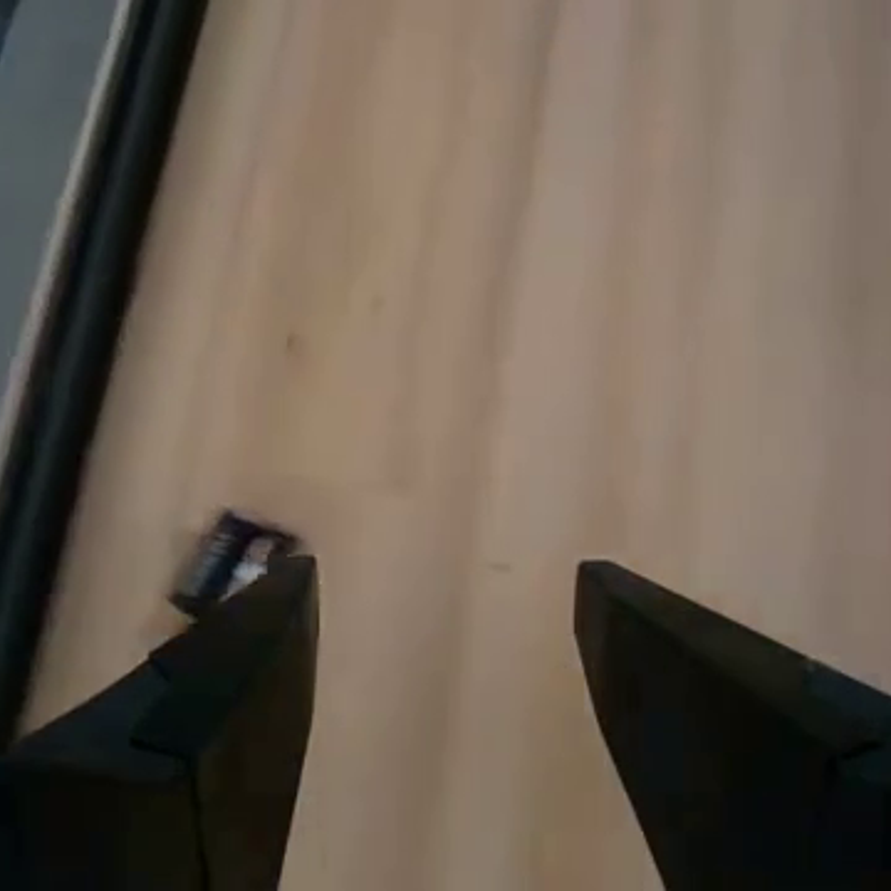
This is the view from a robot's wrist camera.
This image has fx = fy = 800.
Question: Tell me the along-axis distance from the gripper's tips to the dark battery at [243, 543].
Answer: 11.9 cm

Question: For the dark battery at [243, 543], what's the left/right correction for the gripper?
Answer: 4.9 cm to the left

